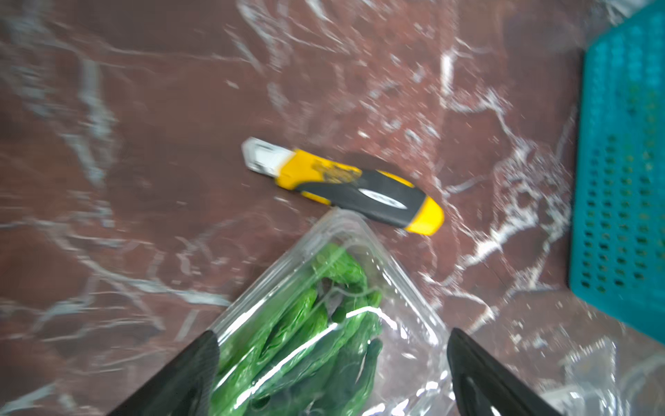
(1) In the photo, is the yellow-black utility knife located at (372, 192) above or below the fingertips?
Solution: above
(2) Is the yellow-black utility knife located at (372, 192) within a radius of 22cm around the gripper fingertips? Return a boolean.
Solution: true
